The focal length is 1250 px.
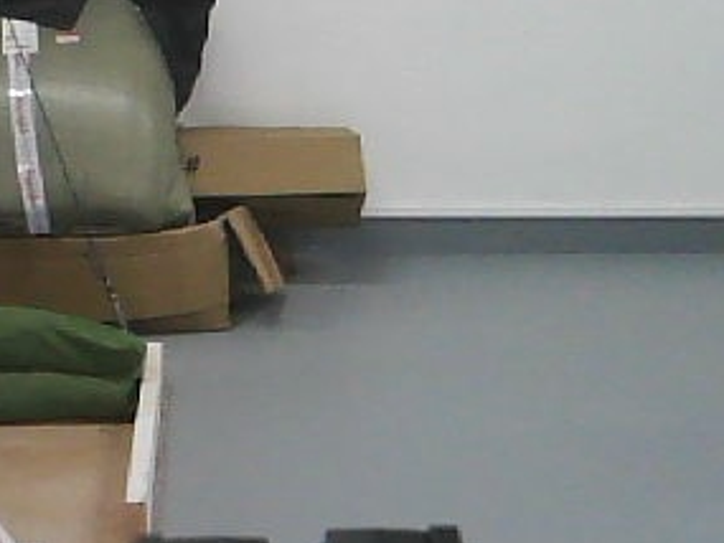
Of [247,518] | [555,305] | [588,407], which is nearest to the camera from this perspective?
[247,518]

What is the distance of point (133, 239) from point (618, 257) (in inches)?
54.45

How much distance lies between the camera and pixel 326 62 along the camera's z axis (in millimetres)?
3190

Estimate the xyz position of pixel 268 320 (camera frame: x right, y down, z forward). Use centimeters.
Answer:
(-21.4, 11.4, 285.3)

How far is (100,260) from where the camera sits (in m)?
2.643

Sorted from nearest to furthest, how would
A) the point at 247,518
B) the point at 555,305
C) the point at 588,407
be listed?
the point at 247,518
the point at 588,407
the point at 555,305

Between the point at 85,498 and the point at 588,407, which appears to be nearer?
the point at 85,498

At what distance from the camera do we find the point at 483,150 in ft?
10.866

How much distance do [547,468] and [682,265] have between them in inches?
51.29

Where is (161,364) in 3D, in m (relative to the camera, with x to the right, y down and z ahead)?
(-0.383, 0.178, 2.373)

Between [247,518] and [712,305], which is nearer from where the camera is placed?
[247,518]

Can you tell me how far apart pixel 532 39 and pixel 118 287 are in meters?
1.259

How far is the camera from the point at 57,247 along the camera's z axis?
263.4 centimetres

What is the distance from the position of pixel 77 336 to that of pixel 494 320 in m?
1.049

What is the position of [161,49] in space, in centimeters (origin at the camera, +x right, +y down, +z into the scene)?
(-45.9, -50.8, 286.4)

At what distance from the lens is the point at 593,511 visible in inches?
81.85

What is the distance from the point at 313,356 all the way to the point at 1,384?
69.3cm

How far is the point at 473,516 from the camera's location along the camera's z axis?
2.040 m

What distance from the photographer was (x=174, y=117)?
277.8 cm

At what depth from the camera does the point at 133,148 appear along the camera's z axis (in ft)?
8.657

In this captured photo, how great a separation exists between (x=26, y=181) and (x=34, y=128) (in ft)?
0.373

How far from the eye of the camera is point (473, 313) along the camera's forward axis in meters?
2.958

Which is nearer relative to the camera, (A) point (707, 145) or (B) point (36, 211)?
(B) point (36, 211)
